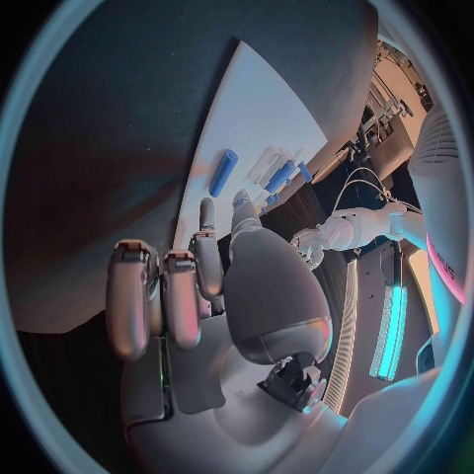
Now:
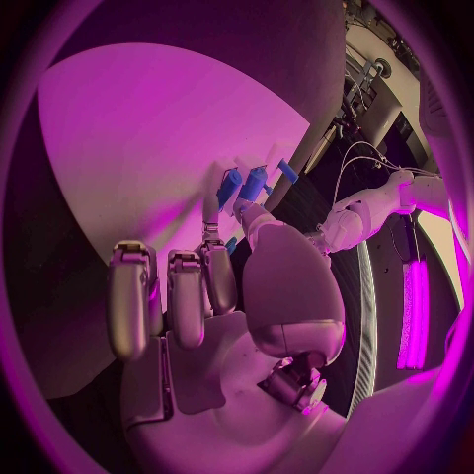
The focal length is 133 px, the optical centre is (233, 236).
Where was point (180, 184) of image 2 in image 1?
[251, 150]
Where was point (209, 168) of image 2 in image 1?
[266, 148]
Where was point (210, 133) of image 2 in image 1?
[276, 128]
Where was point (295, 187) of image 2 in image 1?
[300, 194]
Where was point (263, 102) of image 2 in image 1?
[304, 120]
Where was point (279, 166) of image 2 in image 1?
[299, 166]
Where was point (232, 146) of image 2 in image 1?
[281, 140]
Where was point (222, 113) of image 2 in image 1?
[285, 120]
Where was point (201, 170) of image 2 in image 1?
[262, 147]
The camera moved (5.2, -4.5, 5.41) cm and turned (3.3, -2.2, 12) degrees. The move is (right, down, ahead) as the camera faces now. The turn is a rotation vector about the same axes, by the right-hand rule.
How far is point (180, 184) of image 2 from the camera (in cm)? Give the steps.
In image 1: (251, 150)
Lens distortion: too large to triangulate
Depth ≈ 9.7 cm
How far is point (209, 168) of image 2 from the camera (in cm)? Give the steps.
In image 1: (266, 148)
Lens distortion: too large to triangulate
Depth ≈ 11.2 cm
